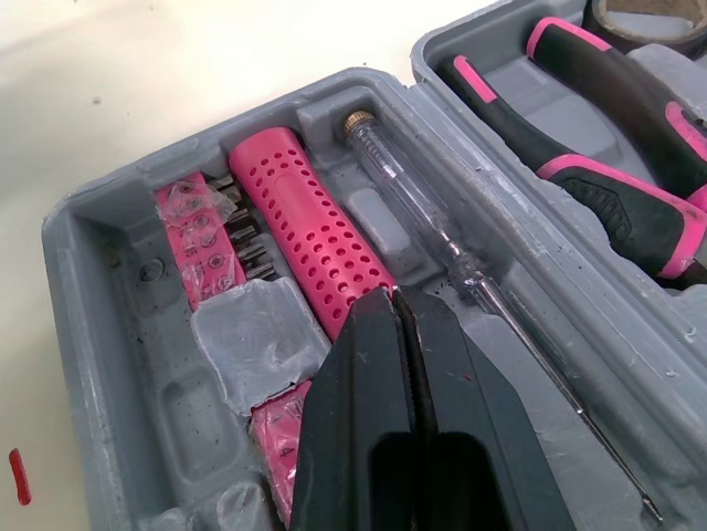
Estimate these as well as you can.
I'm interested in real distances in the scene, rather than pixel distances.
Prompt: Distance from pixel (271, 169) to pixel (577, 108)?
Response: roughly 98 millimetres

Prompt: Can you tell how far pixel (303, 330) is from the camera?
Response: roughly 104 millimetres

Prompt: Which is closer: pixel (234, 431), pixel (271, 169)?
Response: pixel (234, 431)

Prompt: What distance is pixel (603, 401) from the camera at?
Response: roughly 88 millimetres

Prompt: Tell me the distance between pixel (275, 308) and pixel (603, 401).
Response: roughly 75 millimetres

